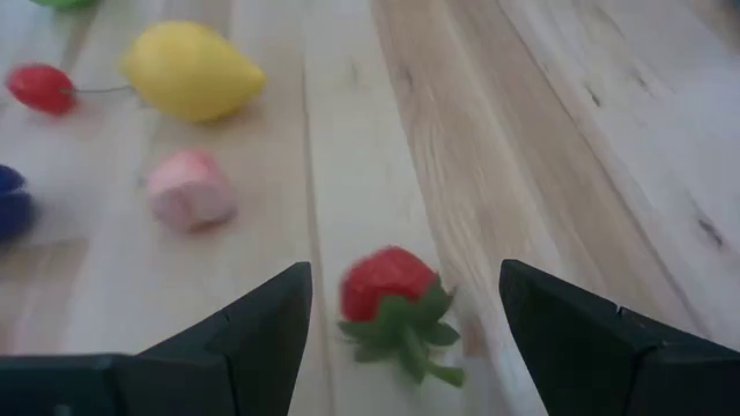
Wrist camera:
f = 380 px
The move that takes the tool tip to the red strawberry, in its own frame, is 0.5cm left, 0.0cm down and 0.6cm back.
